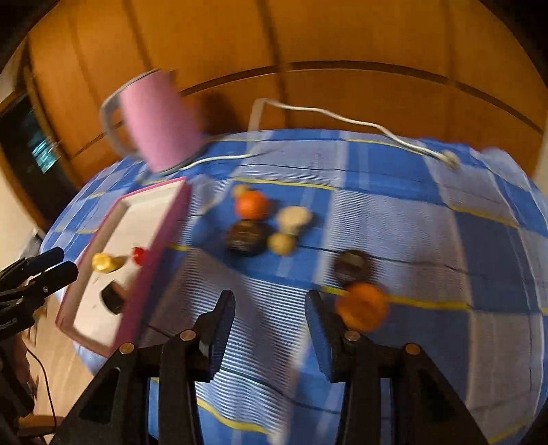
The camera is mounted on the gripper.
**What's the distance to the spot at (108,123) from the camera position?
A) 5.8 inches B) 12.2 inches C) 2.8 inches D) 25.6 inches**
B

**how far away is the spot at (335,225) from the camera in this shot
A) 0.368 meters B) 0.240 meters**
B

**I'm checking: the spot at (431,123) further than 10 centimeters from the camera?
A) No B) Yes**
B

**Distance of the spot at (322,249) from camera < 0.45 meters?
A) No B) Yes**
B

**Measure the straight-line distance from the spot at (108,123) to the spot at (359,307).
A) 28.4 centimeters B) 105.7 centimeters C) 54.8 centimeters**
C

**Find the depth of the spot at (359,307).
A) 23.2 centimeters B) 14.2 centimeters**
B

